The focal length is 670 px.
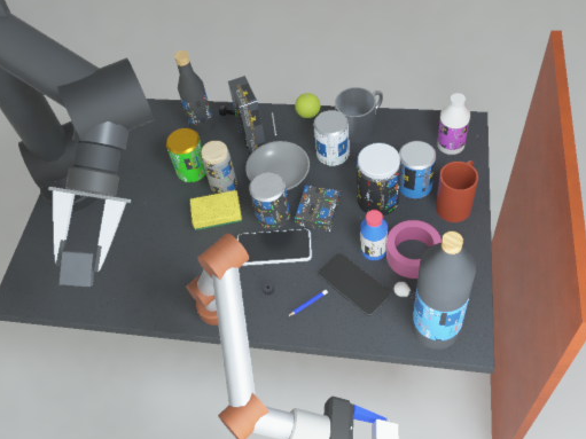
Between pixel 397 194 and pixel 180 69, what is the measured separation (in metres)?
0.537

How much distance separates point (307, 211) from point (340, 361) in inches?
27.29

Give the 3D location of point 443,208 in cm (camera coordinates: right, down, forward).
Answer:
(30.7, -2.4, 138.9)

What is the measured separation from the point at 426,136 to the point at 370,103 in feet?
0.480

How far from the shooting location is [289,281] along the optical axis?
4.489ft

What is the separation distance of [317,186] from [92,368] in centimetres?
98.5

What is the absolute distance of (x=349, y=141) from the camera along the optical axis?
1554mm

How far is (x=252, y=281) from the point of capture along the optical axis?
1376 mm

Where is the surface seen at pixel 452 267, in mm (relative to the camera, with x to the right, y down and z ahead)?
(245, 74, 1050)

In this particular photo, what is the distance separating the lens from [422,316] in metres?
1.187

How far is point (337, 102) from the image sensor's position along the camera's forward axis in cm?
153.1

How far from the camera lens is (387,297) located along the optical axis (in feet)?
4.332

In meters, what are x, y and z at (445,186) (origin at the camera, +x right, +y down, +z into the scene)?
(0.299, -0.065, 1.330)

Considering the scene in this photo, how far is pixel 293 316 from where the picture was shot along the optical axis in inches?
52.13

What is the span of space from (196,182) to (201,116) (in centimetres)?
15.8

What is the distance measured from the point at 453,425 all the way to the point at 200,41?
1.799 metres

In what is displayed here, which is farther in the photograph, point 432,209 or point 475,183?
point 432,209

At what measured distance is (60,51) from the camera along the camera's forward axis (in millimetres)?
1058

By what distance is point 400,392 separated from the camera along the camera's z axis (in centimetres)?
189.7
